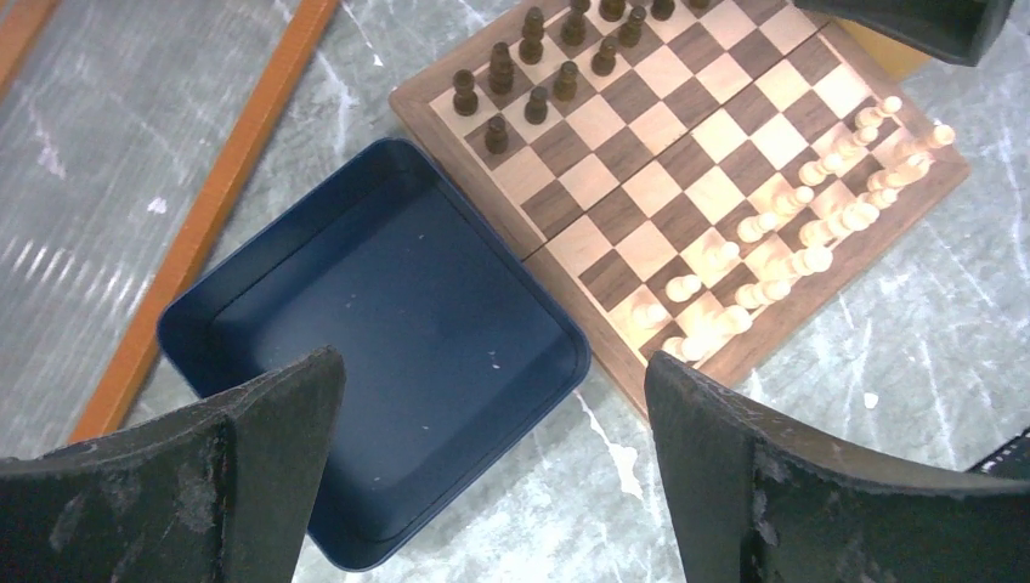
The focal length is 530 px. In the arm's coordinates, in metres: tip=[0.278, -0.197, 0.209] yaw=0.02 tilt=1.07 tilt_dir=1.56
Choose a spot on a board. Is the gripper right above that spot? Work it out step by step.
Board: pixel (623, 185)
Where the gripper would land: (487, 376)
Gap right in the picture ≈ 0.087 m
Gap up in the picture ≈ 0.124 m
Picture right, in the arm's axes = (cos(yaw), sin(yaw)) = (cos(0.02), sin(0.02)) = (1.000, 0.020)
Picture up, in the arm's axes = (-sin(yaw), cos(yaw)) = (-0.020, 1.000)
Move = gap right × picture right + gap up × picture up = 0.087 × (1.000, 0.020) + 0.124 × (-0.020, 1.000) = (0.085, 0.126) m
Goal = tip + move = (0.278, -0.197) + (0.085, 0.126) = (0.363, -0.071) m
Length of the move = √(0.085² + 0.126²) = 0.152 m
Lined up (within 0.02 m)? 0.152 ≥ 0.02, so no
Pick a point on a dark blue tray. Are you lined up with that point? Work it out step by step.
Dark blue tray: pixel (380, 273)
Where the gripper would land: (487, 376)
Gap right in the picture ≈ -0.073 m
Gap up in the picture ≈ 0.067 m
Picture right, in the arm's axes = (cos(yaw), sin(yaw)) = (cos(0.02), sin(0.02)) = (1.000, 0.020)
Picture up, in the arm's axes = (-sin(yaw), cos(yaw)) = (-0.020, 1.000)
Move = gap right × picture right + gap up × picture up = -0.073 × (1.000, 0.020) + 0.067 × (-0.020, 1.000) = (-0.074, 0.066) m
Goal = tip + move = (0.278, -0.197) + (-0.074, 0.066) = (0.204, -0.131) m
Length of the move = √((-0.074)² + 0.066²) = 0.099 m
Lined up (within 0.02 m)? 0.099 ≥ 0.02, so no
